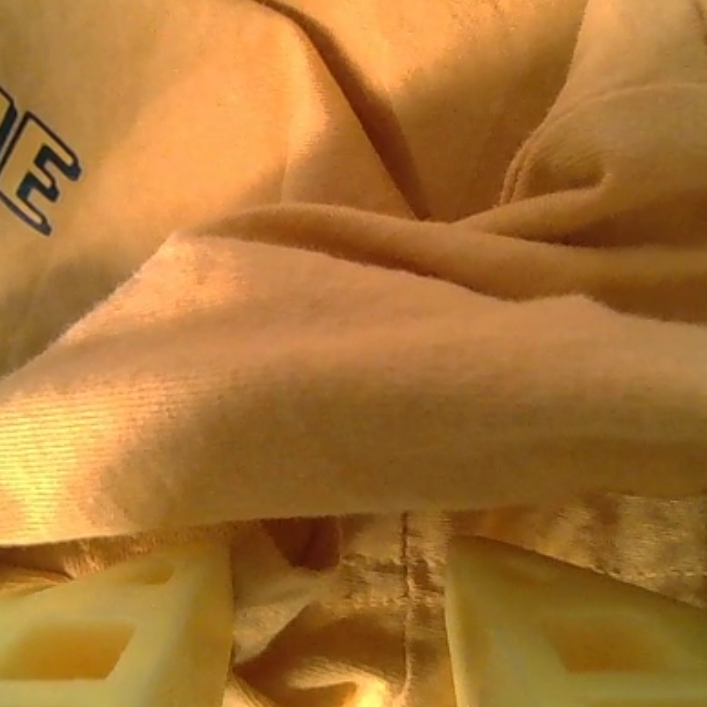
In the robot's wrist image, does the tool tip move up or down to aim at the cloth at (523, 327)?
(A) down
(B) up

B

For the next grasp on the cloth at (523, 327), shift left or shift right?
(A) left
(B) right

B

